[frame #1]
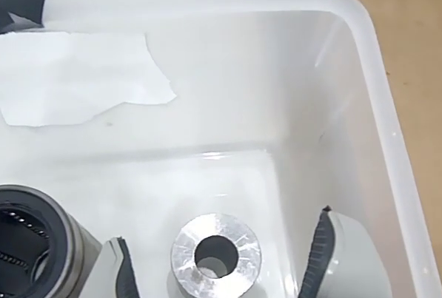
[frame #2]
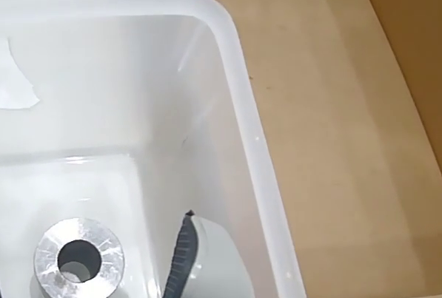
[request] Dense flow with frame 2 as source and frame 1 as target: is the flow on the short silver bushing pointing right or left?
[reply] Right
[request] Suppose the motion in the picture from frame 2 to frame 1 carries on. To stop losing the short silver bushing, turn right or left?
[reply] Right
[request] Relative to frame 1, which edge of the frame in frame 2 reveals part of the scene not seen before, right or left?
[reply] Right
